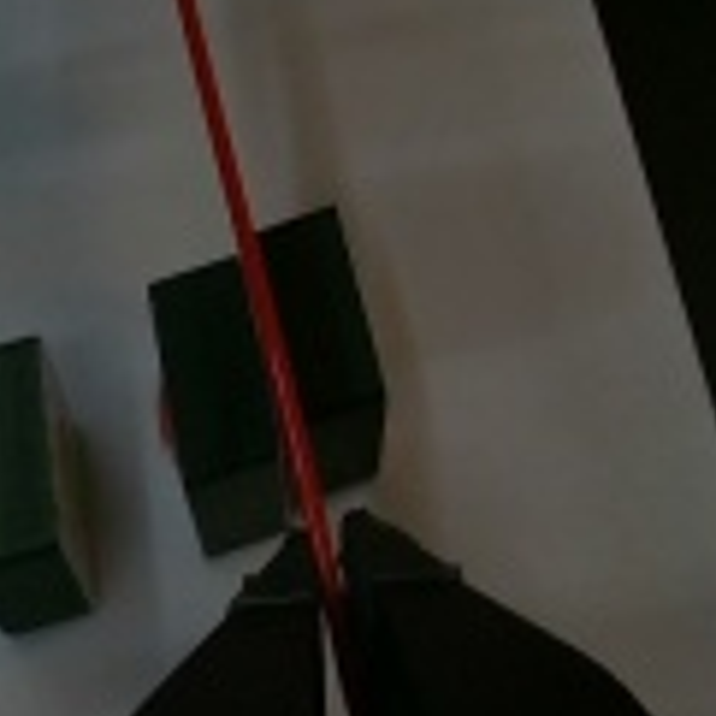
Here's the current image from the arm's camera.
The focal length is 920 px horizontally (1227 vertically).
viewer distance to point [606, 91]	25 centimeters
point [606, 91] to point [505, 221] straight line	4 centimeters
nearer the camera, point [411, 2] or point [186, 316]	point [186, 316]
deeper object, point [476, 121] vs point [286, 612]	point [476, 121]
